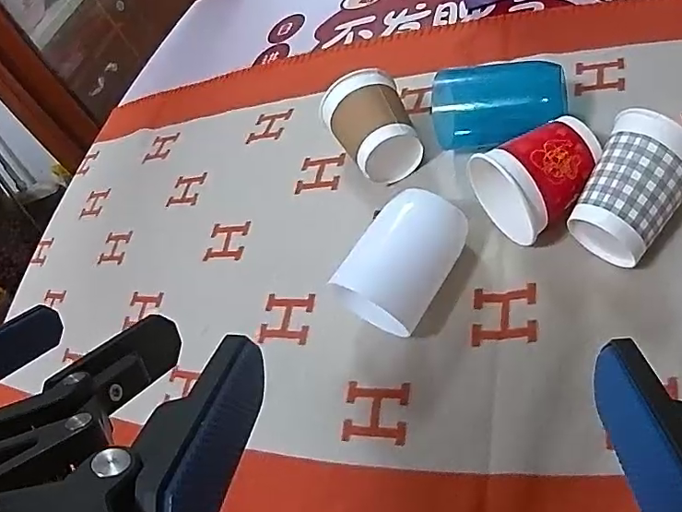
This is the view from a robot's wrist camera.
For a vector drawn from the white cup at 405,255 to the red cup at 529,184 in image coordinates, does its horizontal component point left or right?
right
Which side of the white cup at 405,255, right or left from the camera's view, is farther from the red cup at 529,184 for a hand to reach in?
left
If you slide a sheet of paper up over the printed photo from its bottom edge, which of the blue cup at 483,109 or the white cup at 405,255 gets hidden first?
the white cup
If the image is read out row by row starting from the top, is the white cup at 405,255 reached before the blue cup at 483,109?
no
